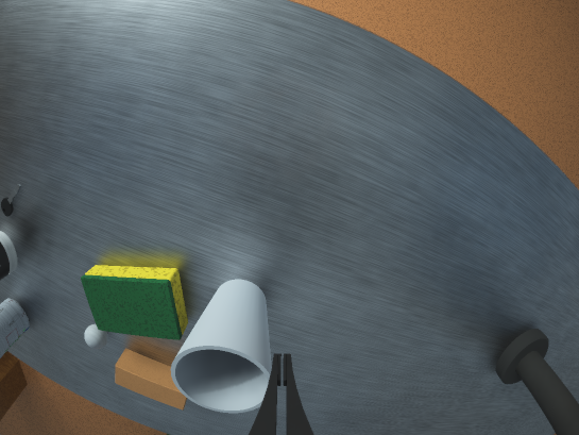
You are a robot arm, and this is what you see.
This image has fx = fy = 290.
The lateral offset of the cup from the gripper fingertips is 4.6 centimetres to the left.
The lateral offset of the key from the gripper fingertips is 30.5 centimetres to the left.
The lateral offset of the sponge at (136, 300) from the gripper fingertips is 12.8 centimetres to the left.
The lateral offset of pixel (294, 329) from the gripper fingertips is 1.1 centimetres to the right.
The lateral offset of the box at (148, 379) from the gripper fingertips is 14.5 centimetres to the left.
The lateral offset of the ball from the gripper fingertips is 20.0 centimetres to the left.
